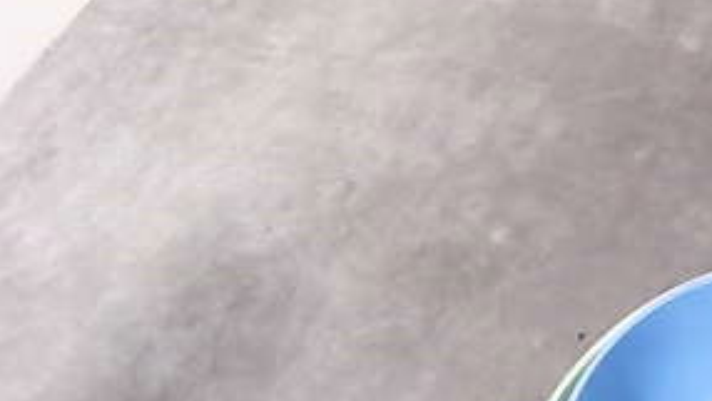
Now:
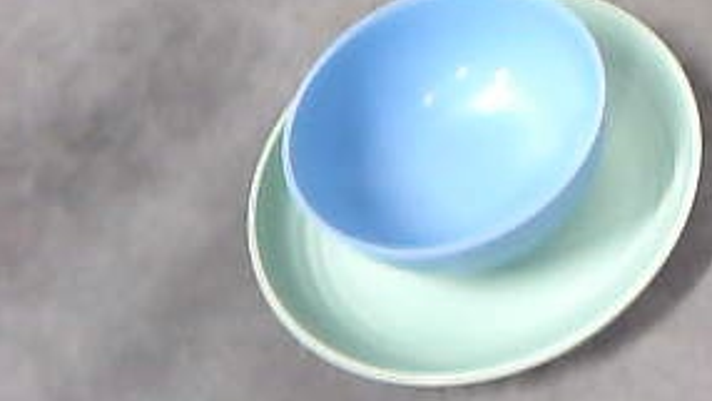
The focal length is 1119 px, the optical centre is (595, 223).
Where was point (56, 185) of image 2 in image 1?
out of view
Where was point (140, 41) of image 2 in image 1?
[204, 311]
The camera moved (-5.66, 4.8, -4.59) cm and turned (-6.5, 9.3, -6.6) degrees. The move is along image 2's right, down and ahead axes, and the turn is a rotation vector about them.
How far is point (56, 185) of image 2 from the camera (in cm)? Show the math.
Same point in image 1: out of view, so can't triangulate
Estimated depth ≈ 54.8 cm
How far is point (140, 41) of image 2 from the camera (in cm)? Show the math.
Same point in image 1: (204, 311)
Lens distortion: small
With the camera's turn undone = (204, 311) rotated by (6.5, -9.3, 6.6) degrees = (-15, 126)
Parallax in x = -15 - 140 = -155 px
Pixels from centre = -15 - 595 = -610 px
Depth = (focal length * move right - pixels from centre * move ahead) / parallax = (1119 * (-5.66) - (-610) * (-4.59)) / (-155) = (-6333.54 - 2799.9) / (-155) = -9133.44 / (-155) = 58.9 cm
